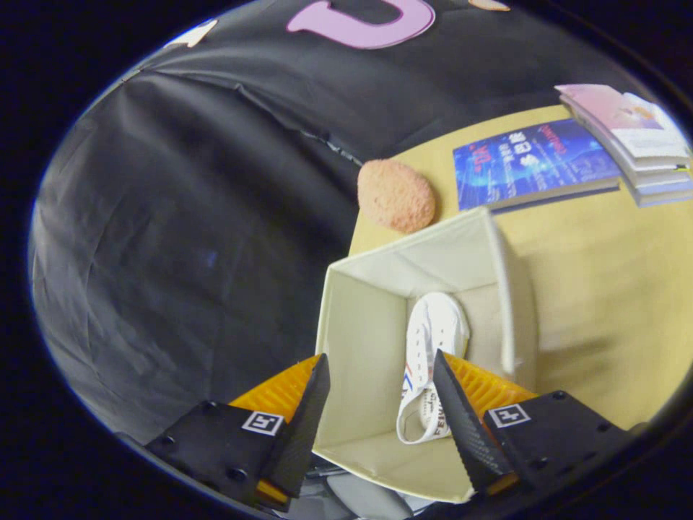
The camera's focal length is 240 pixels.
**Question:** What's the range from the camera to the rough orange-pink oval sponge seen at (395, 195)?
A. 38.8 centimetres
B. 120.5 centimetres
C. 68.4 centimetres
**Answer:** A.

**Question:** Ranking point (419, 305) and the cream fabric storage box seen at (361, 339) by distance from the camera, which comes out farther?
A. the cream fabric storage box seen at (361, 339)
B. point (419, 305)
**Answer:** B.

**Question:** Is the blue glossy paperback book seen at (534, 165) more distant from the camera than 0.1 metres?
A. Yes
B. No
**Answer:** A.

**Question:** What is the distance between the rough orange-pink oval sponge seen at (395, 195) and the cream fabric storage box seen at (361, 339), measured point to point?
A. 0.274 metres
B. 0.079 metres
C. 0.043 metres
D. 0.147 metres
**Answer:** A.

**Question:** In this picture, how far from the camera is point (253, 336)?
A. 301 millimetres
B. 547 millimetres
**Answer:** B.

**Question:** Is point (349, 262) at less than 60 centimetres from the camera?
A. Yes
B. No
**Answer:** A.

